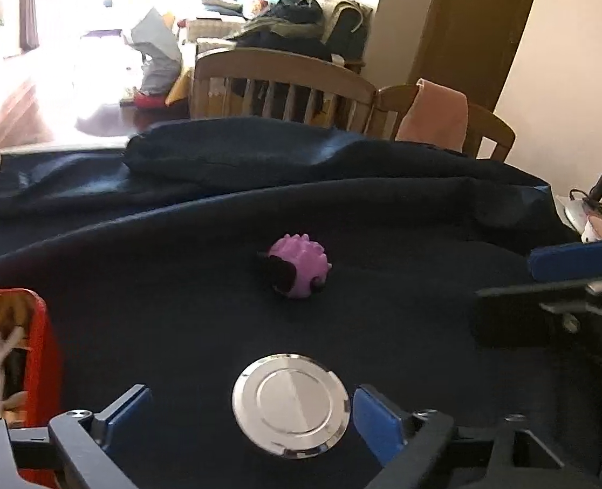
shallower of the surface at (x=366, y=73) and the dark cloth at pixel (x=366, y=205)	the dark cloth at pixel (x=366, y=205)
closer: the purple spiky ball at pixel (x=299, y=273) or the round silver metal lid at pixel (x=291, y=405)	the round silver metal lid
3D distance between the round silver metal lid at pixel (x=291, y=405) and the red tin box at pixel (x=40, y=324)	16.4 centimeters
